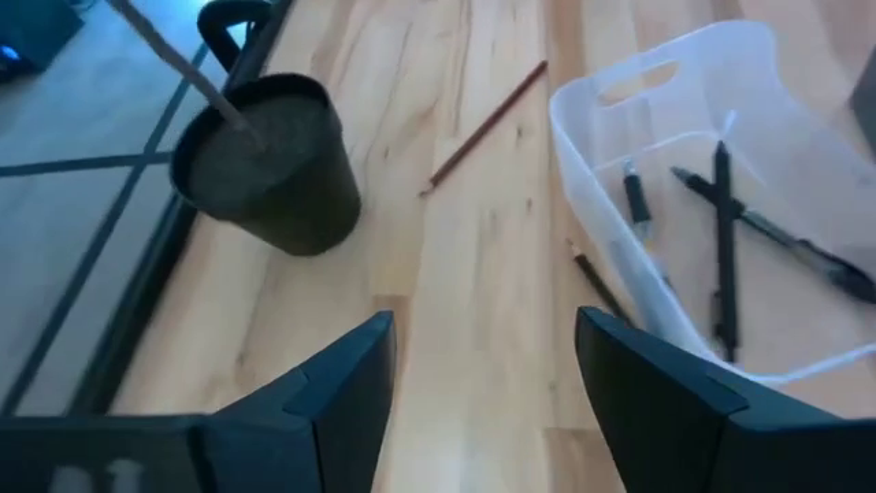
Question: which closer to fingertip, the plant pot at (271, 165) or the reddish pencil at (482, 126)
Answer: plant pot

